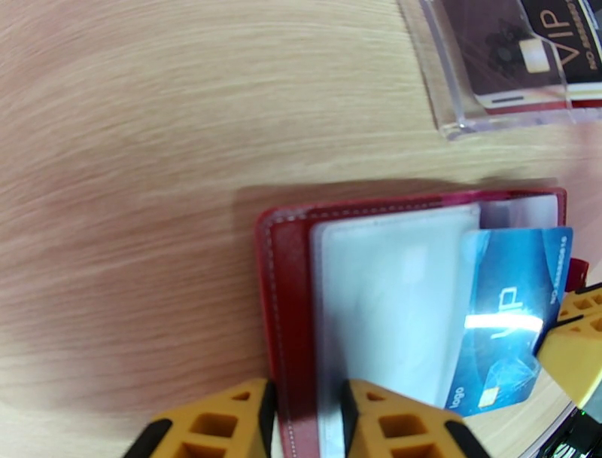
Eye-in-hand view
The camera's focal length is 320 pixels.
Q1. Which is farther out, the teal-blue credit card seen at (512, 316) or the spot at (100, 129)?
A1. teal-blue credit card seen at (512, 316)

Q2. I'd like to know which is nearer the camera: the spot at (457, 356) or the spot at (122, 63).
A2. spot at (122, 63)

Q3. What's the distance to the spot at (93, 112) from the camera position (mm)? A rough figure will do. Just the number.
A3. 65

Q4. Does the spot at (466, 175) fall at a range of less than 170mm from the camera? Write 1 for yes and 0 for no.
A4. 1

Q5. Please report the distance between the lens and the spot at (293, 206). [mm] A rough figure will do. Just the number.
A5. 81

Q6. What distance is the spot at (354, 430) from the camera at (mm)? A rough figure will do. Just the number.
A6. 70

Q7. Compute the norm of the vector from the spot at (293, 206) to the teal-blue credit card seen at (512, 316). [mm] A rough figure will do. Just the number.
A7. 91

Q8. I'd like to know the distance between the spot at (122, 63) and the spot at (100, 129). [mm] A rough figure will do. Just the number.
A8. 19

